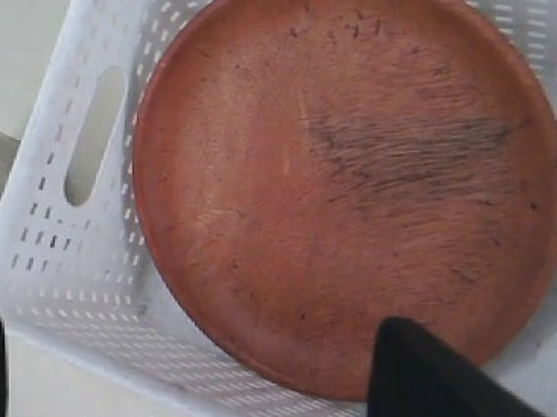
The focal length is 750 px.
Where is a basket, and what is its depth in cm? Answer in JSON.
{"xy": [67, 273], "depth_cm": 27.7}
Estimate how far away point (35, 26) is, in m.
0.386
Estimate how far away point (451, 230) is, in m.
0.238
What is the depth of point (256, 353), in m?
0.273
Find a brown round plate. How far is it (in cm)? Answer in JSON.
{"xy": [350, 162], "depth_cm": 25.2}
